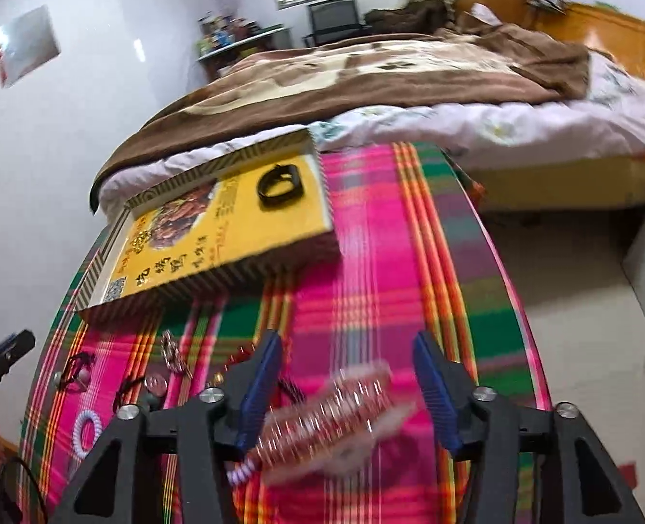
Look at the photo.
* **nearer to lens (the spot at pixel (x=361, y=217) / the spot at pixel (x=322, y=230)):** the spot at pixel (x=322, y=230)
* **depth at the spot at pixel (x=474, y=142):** 50.1 cm
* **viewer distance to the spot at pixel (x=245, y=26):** 200.5 cm
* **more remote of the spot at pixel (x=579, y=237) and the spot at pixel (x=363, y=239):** the spot at pixel (x=579, y=237)
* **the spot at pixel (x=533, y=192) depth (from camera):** 55.3 cm
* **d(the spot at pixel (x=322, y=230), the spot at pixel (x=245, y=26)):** 286.0 cm
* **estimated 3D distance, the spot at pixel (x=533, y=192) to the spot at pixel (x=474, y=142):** 21.4 cm
